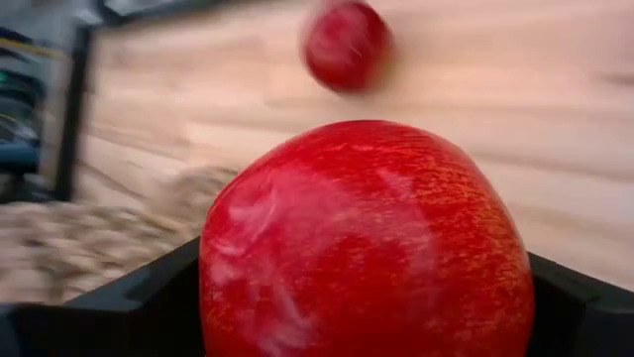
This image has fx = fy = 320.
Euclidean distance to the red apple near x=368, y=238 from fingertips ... 4.9 cm
